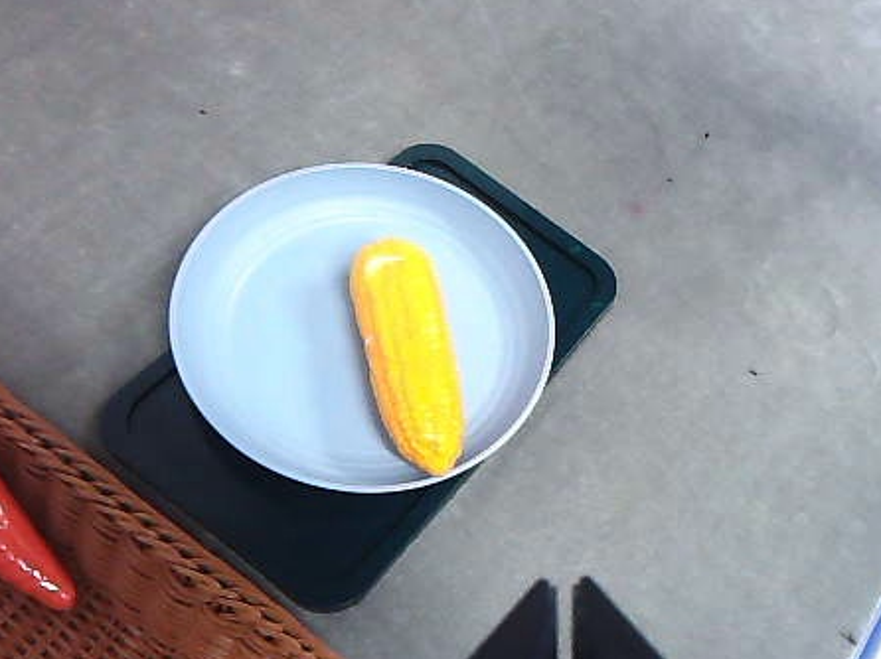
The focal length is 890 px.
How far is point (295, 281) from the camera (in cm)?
51.7
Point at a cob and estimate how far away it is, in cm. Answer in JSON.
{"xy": [407, 354], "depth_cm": 46.8}
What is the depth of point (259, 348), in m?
0.494
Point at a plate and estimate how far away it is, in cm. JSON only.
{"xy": [265, 336], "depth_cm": 49.8}
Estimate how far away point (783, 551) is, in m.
0.508
